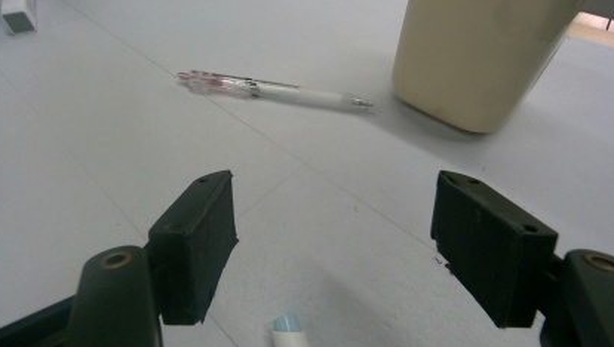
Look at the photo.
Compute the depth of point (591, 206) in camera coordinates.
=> 177 mm.
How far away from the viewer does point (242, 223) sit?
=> 166 mm.
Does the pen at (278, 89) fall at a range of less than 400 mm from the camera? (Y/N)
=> Y.
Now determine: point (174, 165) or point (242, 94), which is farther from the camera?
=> Point (242, 94).
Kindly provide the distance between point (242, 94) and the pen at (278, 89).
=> 28 mm.
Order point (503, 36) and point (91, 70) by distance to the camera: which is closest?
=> Point (503, 36).
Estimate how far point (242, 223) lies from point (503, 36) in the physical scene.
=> 161 mm.
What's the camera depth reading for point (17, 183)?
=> 182 mm.
